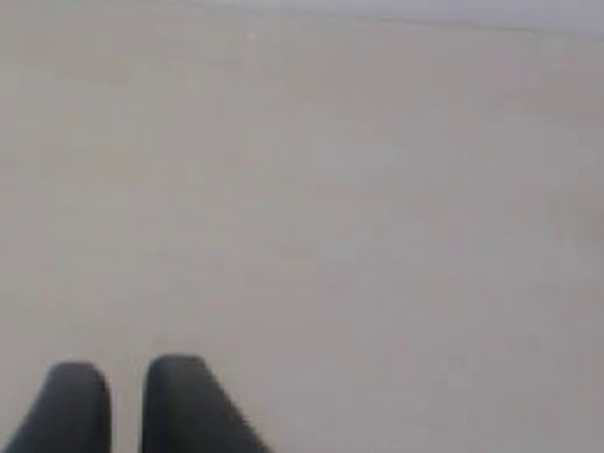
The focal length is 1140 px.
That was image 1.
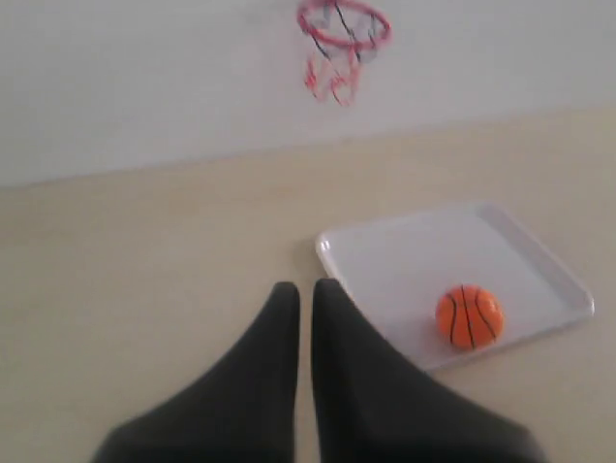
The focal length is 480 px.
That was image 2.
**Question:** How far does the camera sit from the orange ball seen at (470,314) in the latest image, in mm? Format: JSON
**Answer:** {"value_mm": 437}

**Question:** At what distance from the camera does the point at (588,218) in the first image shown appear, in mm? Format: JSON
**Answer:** {"value_mm": 531}

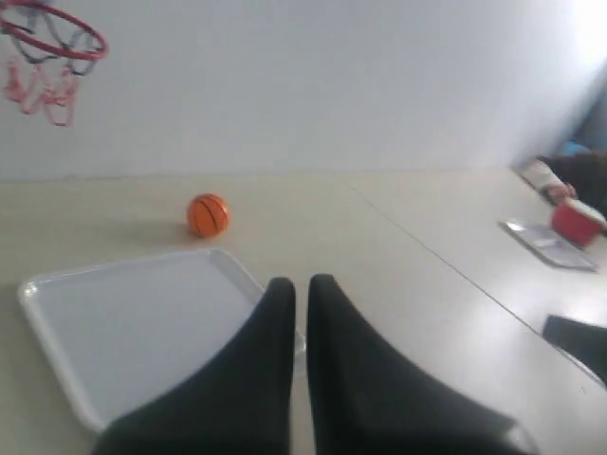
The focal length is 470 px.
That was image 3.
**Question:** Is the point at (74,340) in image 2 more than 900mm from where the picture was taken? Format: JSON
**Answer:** {"value": false}

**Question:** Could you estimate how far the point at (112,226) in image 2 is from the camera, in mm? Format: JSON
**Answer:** {"value_mm": 565}

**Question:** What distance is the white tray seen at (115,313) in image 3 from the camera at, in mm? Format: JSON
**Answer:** {"value_mm": 484}

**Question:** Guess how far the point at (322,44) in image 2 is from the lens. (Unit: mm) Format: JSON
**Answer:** {"value_mm": 589}

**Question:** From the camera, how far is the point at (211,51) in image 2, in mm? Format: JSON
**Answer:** {"value_mm": 553}

